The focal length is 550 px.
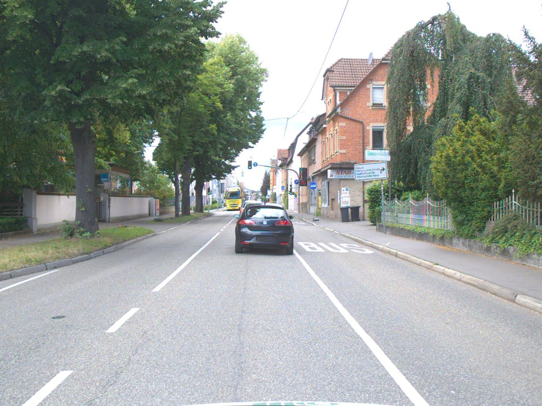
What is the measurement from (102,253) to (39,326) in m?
9.87

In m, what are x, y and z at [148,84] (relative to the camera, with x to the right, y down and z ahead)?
(-3.72, -3.46, 16.62)

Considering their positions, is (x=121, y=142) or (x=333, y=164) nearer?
(x=121, y=142)

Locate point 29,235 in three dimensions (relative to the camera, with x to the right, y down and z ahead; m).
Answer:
(-10.33, 1.34, 23.29)

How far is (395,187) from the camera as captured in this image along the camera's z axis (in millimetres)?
32590

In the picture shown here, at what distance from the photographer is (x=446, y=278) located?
1142 cm

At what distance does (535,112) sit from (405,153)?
17970 millimetres

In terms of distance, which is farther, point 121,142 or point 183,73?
point 121,142

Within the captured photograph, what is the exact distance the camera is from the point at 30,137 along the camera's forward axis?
21085 millimetres

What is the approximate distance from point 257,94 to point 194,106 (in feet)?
64.5

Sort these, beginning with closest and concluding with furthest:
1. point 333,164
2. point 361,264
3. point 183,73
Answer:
point 361,264, point 183,73, point 333,164

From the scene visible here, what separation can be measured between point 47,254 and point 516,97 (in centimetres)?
1234

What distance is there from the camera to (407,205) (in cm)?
2757

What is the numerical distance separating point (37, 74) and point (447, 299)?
1386cm

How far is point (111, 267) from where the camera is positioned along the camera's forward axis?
1348cm

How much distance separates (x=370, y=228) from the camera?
94.9ft

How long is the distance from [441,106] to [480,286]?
18.4 metres

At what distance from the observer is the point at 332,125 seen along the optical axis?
144 feet

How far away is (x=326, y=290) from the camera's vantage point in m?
9.49

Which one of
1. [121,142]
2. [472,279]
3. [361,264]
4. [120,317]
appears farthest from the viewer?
[121,142]

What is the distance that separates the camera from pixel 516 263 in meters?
12.4

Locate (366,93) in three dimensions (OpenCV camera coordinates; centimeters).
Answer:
(689, -759, 3970)

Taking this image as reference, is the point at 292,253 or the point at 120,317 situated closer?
the point at 120,317
